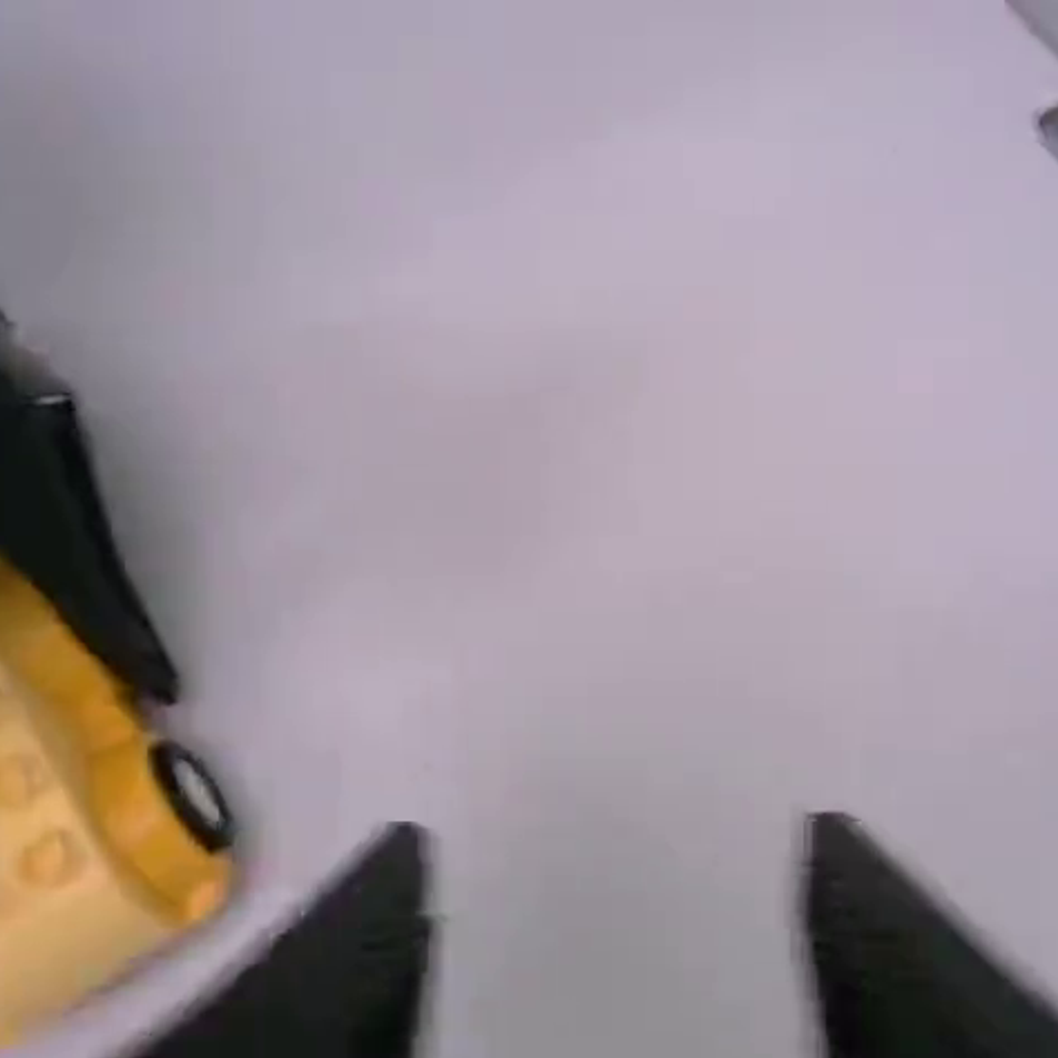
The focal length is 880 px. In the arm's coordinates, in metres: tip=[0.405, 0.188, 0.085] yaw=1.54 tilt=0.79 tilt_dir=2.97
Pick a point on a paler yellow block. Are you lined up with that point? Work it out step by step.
Paler yellow block: at (63, 835)
Where the gripper would land if lowered straight down: (554, 855)
Gap right in the picture ≈ -0.096 m
Gap up in the picture ≈ 0.004 m
Picture right, in the arm's axes = (cos(yaw), sin(yaw)) = (cos(1.54), sin(1.54)) = (0.031, 1.000)
Picture up, in the arm's axes = (-sin(yaw), cos(yaw)) = (-1.000, 0.031)
Move = gap right * picture right + gap up * picture up = -0.096 * (0.031, 1.000) + 0.004 * (-1.000, 0.031) = (-0.007, -0.096) m
Target = tip + move = (0.405, 0.188) + (-0.007, -0.096) = (0.398, 0.092) m
Length of the move = sqrt((-0.007)^2 + (-0.096)^2) = 0.096 m
Lined up (within 0.02 m)? 0.096 >= 0.02, so no
